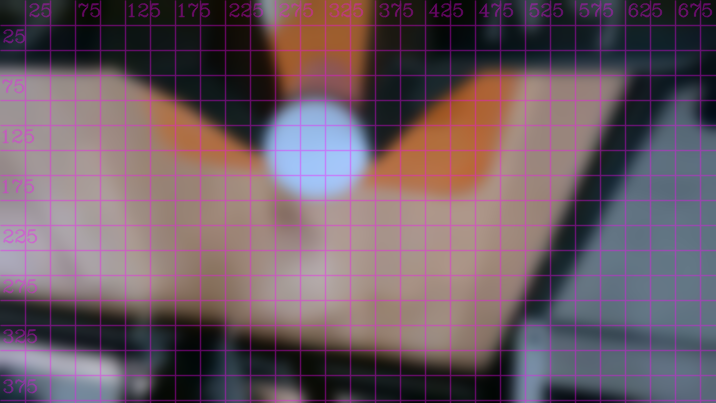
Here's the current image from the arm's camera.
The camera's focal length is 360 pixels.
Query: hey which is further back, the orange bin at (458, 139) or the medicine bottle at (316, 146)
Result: orange bin
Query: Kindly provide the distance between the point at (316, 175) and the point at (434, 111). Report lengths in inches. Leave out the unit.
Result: 6.7
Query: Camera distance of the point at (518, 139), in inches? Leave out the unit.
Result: 9.6
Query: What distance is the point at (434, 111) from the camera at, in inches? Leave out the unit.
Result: 9.5
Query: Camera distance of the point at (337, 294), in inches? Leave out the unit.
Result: 14.5
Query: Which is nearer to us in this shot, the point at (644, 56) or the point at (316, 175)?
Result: point at (644, 56)
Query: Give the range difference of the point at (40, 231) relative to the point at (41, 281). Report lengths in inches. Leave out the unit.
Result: -2.3
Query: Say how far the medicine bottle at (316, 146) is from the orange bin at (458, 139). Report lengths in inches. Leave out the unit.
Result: 6.7
